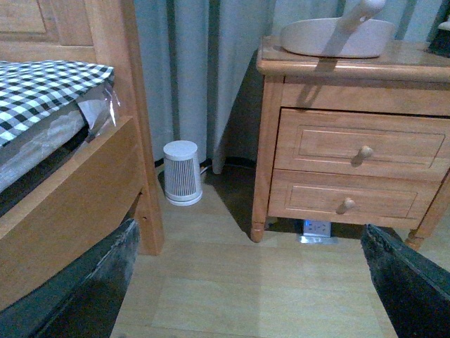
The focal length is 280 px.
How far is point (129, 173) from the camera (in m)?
0.529
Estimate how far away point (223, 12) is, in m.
0.774
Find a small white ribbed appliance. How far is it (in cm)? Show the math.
Location: (181, 173)
Edge pixels: (179, 140), (184, 206)
Size in the image = sqrt((184 - 179)^2 + (206 - 140)^2) = 66 px
Physical size ≈ 22.7 cm
Distance from the camera = focal length * physical size / size in the image = 280 * 22.7 / 66 = 96.3 cm
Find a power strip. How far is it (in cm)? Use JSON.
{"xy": [316, 229], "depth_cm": 81.5}
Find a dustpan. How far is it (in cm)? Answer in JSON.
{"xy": [337, 35], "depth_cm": 51.7}
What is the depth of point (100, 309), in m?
0.076
